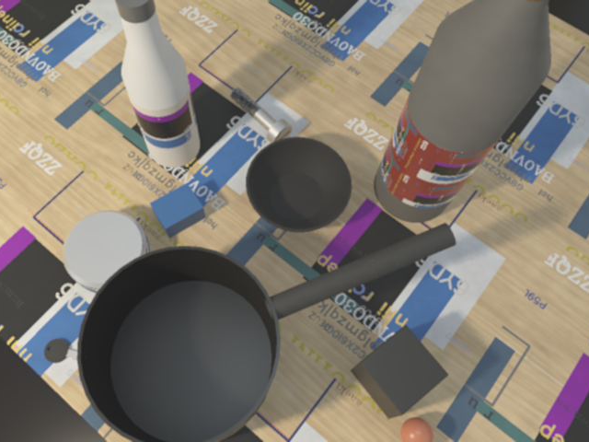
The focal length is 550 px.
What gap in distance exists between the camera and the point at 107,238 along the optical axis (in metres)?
0.550

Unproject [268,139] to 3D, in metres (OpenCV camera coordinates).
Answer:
(-0.030, -0.094, 0.631)

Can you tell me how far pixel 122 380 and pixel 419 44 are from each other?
0.538m

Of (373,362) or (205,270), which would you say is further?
(205,270)

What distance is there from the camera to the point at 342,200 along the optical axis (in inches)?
23.24

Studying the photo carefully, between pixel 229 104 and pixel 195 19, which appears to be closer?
pixel 229 104

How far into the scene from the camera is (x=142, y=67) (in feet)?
1.563

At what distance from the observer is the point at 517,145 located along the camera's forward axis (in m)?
0.664

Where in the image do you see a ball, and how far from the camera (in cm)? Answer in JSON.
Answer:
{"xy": [416, 430], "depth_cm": 50.3}

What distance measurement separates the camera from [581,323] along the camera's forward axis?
58.3 centimetres

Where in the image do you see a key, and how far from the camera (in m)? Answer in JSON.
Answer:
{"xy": [58, 351], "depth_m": 0.534}

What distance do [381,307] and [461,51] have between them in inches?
10.97

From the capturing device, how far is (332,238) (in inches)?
23.74

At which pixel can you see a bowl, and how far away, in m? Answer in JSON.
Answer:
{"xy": [298, 184], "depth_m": 0.621}

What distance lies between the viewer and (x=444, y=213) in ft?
2.044

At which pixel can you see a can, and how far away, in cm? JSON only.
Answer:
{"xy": [102, 247], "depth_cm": 54.6}

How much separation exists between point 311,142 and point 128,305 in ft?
0.853

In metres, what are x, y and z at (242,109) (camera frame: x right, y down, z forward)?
(-0.063, -0.135, 0.661)

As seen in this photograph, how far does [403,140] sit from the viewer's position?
1.675 ft

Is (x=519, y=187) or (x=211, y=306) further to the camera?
(x=519, y=187)

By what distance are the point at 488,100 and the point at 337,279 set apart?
0.609 ft
